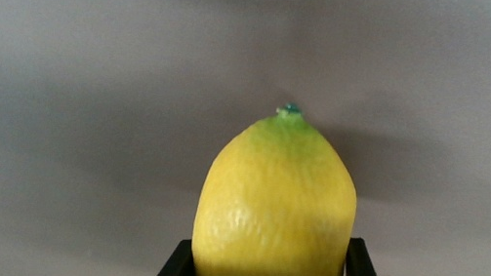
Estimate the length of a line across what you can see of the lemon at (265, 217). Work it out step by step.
Real span ≈ 5.7 cm
Opposite edges: (198, 203), (350, 235)
Span in the image = √((350 - 198)² + (235 - 203)²) = 155 px
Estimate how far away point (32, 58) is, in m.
0.192
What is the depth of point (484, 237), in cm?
18.7
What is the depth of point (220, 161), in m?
0.145
